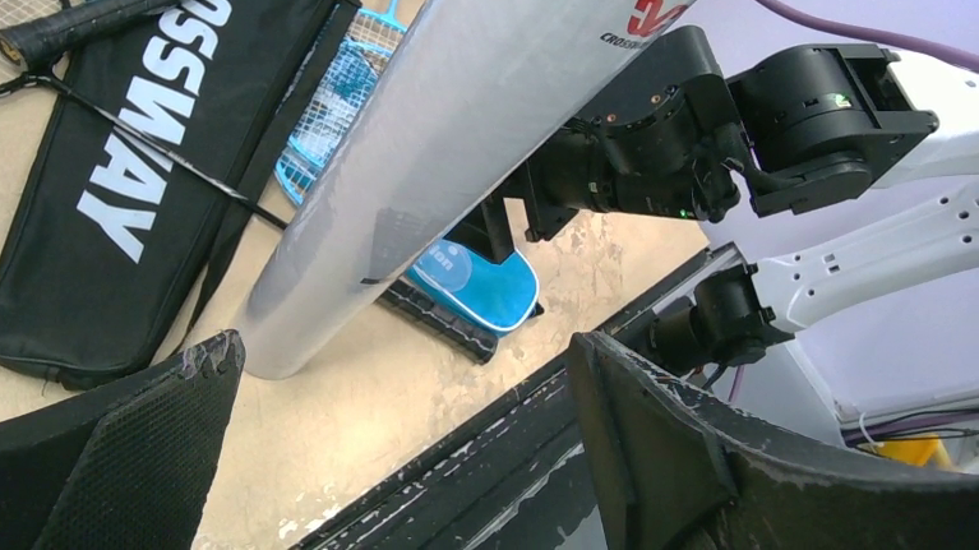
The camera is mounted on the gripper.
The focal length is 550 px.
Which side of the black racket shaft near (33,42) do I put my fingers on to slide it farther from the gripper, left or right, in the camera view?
right
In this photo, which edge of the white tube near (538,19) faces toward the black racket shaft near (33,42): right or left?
left
